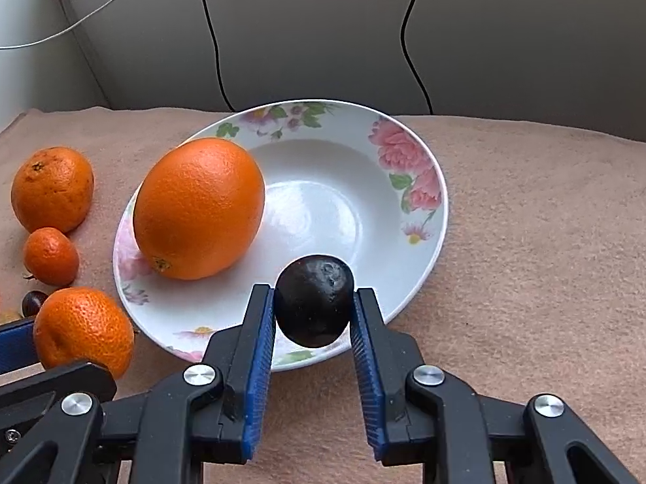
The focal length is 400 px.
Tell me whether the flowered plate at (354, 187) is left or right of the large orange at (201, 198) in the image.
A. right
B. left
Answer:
A
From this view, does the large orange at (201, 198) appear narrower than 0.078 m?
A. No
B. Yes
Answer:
B
